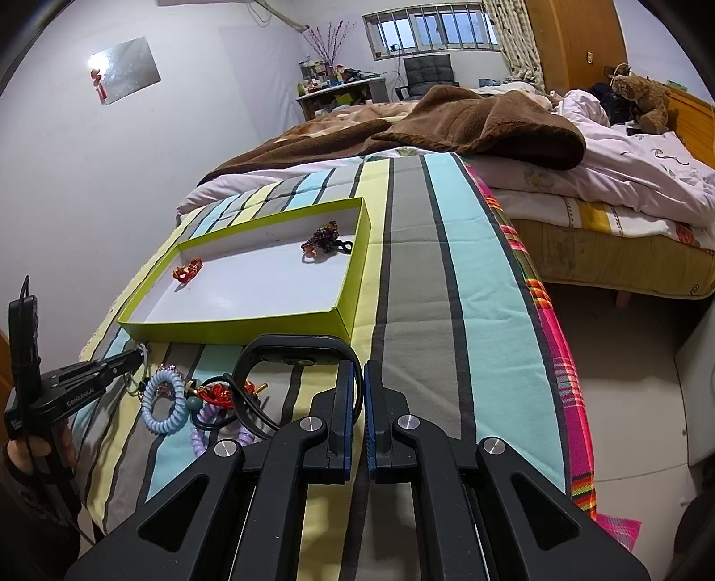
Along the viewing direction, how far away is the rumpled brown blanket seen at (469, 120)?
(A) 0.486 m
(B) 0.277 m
(A)
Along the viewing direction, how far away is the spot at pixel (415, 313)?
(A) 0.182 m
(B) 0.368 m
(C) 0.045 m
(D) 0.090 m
(A)
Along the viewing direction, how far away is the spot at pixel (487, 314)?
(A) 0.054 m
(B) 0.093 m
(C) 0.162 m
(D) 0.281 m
(C)
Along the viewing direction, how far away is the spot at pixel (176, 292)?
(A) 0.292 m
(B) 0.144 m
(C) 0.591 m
(A)
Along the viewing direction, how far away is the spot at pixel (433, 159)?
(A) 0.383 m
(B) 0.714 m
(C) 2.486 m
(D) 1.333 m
(A)
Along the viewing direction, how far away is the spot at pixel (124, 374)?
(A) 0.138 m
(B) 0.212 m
(B)
